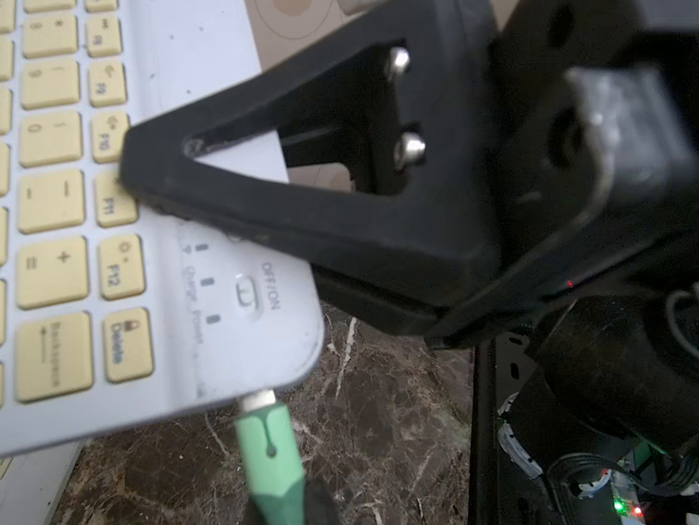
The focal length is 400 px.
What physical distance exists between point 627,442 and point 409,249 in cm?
24.8

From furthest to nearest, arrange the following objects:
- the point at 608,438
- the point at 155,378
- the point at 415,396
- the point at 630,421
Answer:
the point at 415,396
the point at 608,438
the point at 630,421
the point at 155,378

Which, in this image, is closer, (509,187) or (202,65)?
(509,187)

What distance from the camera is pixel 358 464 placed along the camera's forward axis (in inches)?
10.67

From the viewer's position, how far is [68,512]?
20.5cm

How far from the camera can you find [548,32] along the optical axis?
3.02 inches

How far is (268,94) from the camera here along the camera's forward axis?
0.093m

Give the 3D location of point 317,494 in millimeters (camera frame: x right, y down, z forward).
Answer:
(-7, 46, 83)

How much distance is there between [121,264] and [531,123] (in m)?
0.080

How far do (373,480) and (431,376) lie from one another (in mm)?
103

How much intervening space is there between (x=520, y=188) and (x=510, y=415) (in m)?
0.268

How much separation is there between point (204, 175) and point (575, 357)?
213mm

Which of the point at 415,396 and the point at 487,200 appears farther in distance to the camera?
the point at 415,396

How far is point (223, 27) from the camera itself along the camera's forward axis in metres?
0.114

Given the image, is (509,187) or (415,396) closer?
(509,187)

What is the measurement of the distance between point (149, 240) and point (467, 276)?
6.6 cm

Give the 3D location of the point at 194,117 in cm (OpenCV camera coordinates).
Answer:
(-3.7, -3.2, 9.0)

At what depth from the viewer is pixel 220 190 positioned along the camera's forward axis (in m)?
0.082

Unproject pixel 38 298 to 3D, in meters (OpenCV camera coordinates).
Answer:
(-0.064, 0.007, 0.073)

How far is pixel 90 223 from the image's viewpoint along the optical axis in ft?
0.269

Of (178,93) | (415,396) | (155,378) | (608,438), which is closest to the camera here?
(155,378)

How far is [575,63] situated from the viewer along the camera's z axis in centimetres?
7.0

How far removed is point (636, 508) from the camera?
0.970 ft
